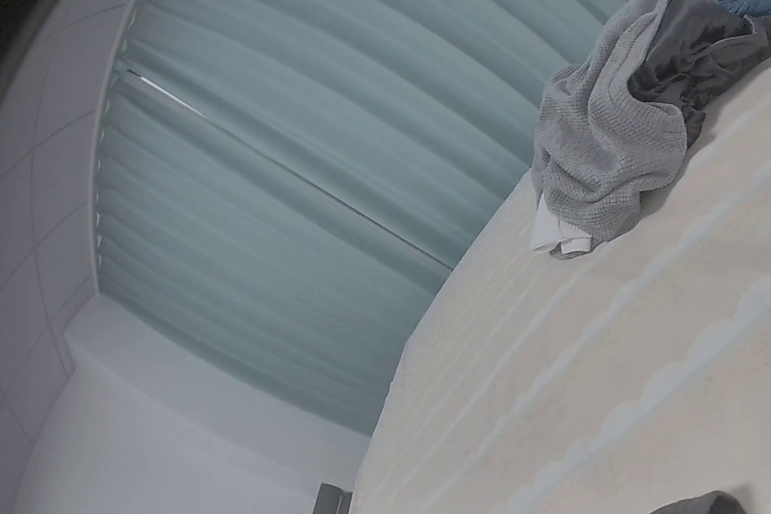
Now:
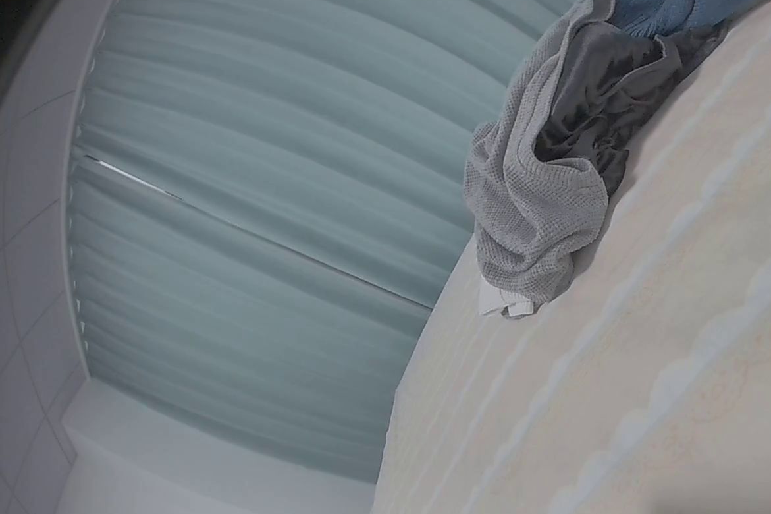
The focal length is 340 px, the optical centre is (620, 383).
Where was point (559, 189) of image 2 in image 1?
[643, 130]
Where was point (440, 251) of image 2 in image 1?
[465, 211]
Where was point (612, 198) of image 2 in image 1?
[689, 149]
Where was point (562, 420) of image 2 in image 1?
[626, 340]
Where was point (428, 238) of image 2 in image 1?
[455, 196]
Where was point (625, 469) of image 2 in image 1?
[707, 377]
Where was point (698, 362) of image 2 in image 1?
out of view
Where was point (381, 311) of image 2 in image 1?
[402, 262]
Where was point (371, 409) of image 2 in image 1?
[377, 360]
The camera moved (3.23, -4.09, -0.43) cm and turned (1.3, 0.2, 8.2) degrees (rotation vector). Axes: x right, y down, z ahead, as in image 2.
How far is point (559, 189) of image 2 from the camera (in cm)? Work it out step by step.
In image 1: (643, 130)
Lens distortion: too large to triangulate
Depth by eye ≈ 20.8 cm
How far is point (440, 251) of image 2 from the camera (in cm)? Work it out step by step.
In image 1: (465, 211)
Lens distortion: too large to triangulate
Depth by eye ≈ 131.1 cm
